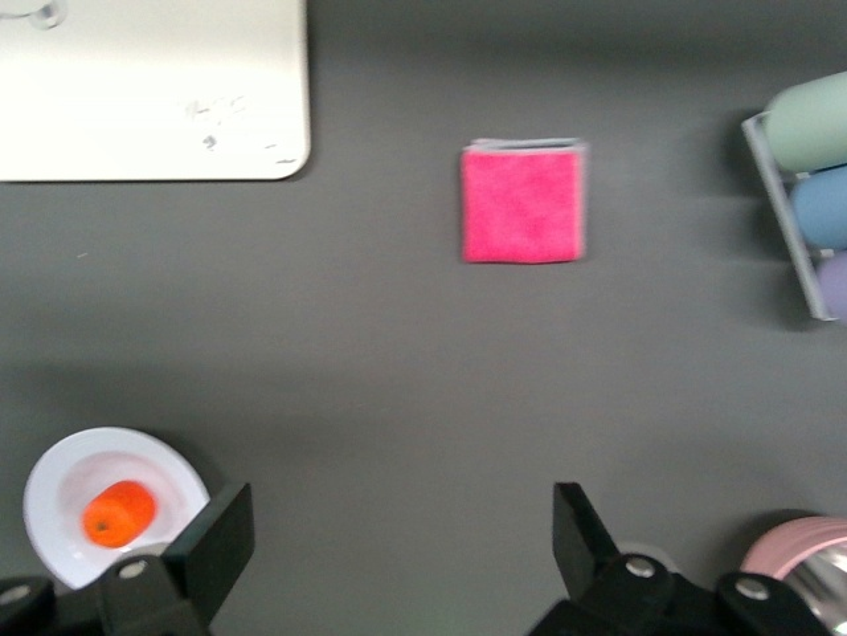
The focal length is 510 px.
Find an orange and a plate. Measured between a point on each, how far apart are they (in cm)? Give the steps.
Orange: at (119, 513), depth ≈ 55.9 cm
Plate: at (60, 471), depth ≈ 58.2 cm
Difference in the image plane ≈ 9.2 cm
Depth difference = 58.2 − 55.9 = 2.3 cm
Distance = √(difference in the image plane² + depth difference²) = √(9.2² + 2.3²) = 9.5 cm
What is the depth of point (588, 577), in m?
0.12
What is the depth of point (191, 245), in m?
0.56
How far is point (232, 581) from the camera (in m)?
0.13
